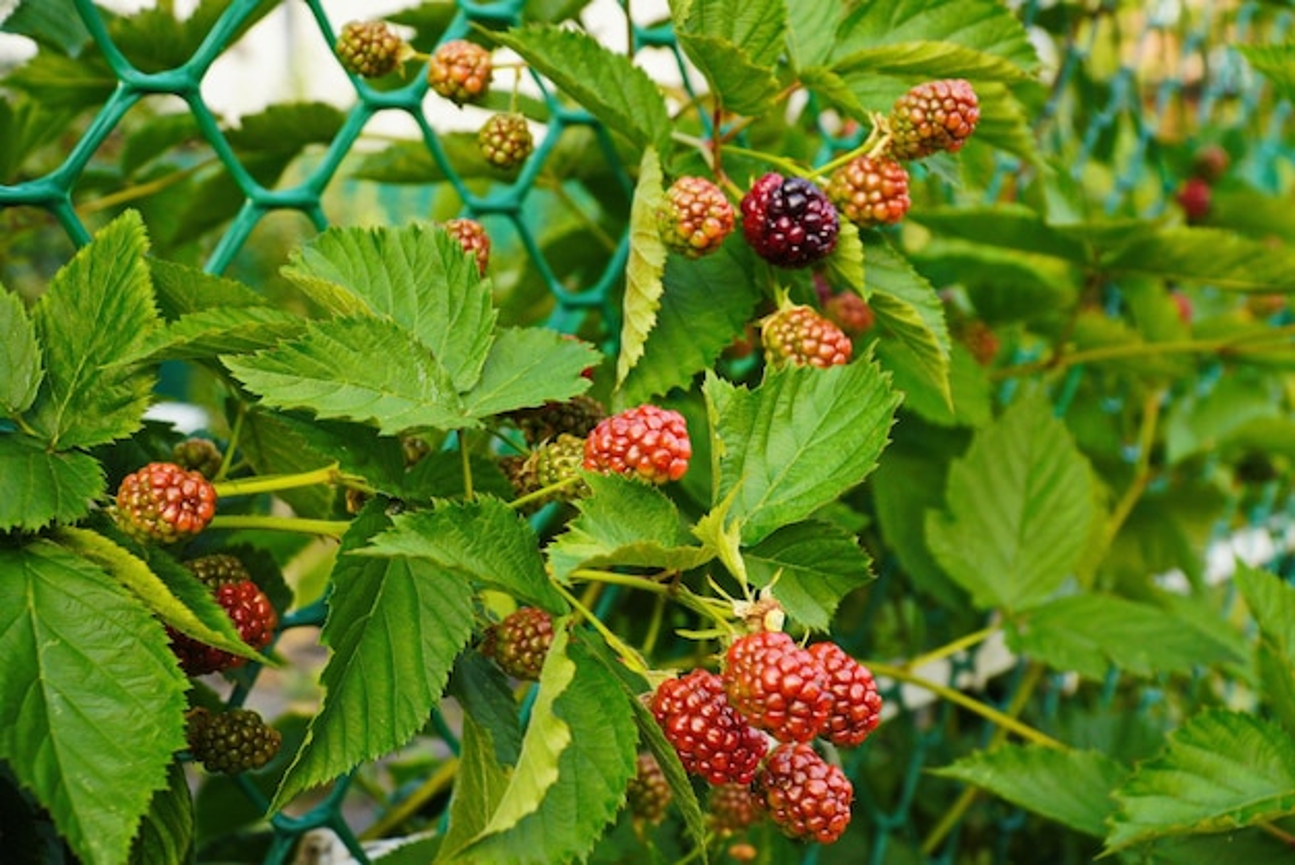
Can I get the width of the dark ripe blackberry located at column 789, row 220? Measure in metres. The dark ripe blackberry located at column 789, row 220 measures 0.019 m across.
Can I get the width of the unripe berry cluster located at column 778, row 721? Measure in metres. Width-wise, the unripe berry cluster located at column 778, row 721 comes in at 0.040 m.
Looking at this picture, how long is the green unripe blackberry located at column 230, row 739? Measure in metres. The overall length of the green unripe blackberry located at column 230, row 739 works out to 0.019 m.
what depth is the green leaf located at column 381, row 657 at
Measure in metres. The green leaf located at column 381, row 657 sits 0.361 m from the camera.
What size is the red unripe blackberry located at column 708, row 729 along its longest edge? Measure in metres. The longest visible dimension of the red unripe blackberry located at column 708, row 729 is 0.024 m.
